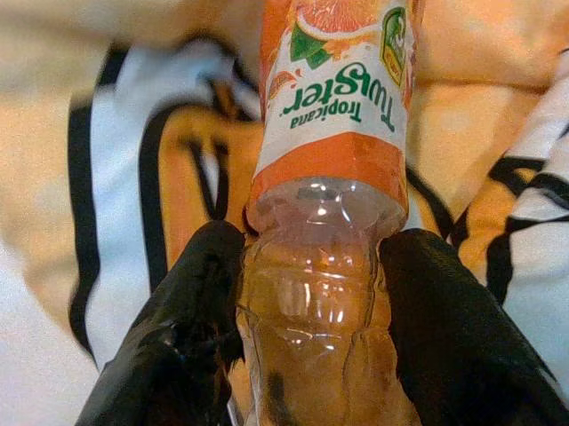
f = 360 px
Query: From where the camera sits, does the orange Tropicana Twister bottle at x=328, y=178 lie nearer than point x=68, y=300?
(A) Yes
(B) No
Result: A
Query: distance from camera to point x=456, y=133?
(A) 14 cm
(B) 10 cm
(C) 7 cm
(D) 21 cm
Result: A
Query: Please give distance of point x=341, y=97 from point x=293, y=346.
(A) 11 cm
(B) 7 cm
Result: B
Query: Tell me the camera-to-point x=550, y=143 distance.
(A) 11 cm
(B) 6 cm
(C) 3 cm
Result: A
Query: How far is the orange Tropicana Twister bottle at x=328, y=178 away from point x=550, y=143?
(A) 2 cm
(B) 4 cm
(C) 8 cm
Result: C
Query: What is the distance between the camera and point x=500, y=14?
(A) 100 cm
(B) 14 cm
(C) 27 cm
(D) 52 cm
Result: B
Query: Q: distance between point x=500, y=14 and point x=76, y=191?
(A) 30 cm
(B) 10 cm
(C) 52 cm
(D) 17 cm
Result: D
